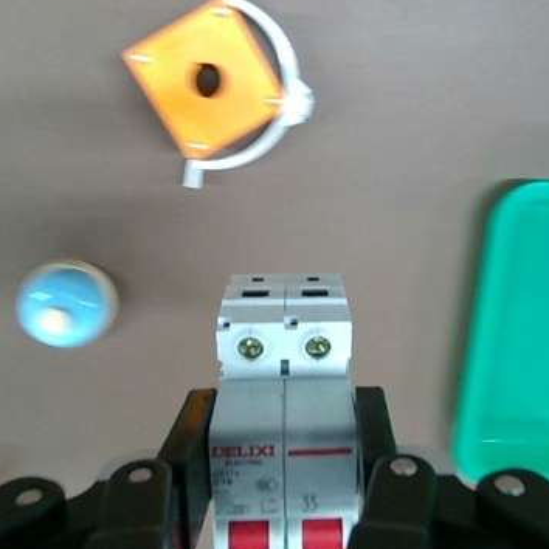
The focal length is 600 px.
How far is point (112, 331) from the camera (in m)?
0.47
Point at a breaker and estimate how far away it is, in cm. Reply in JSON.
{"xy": [284, 435], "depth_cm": 14.0}
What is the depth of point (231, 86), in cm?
37.6
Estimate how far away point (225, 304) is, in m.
0.17
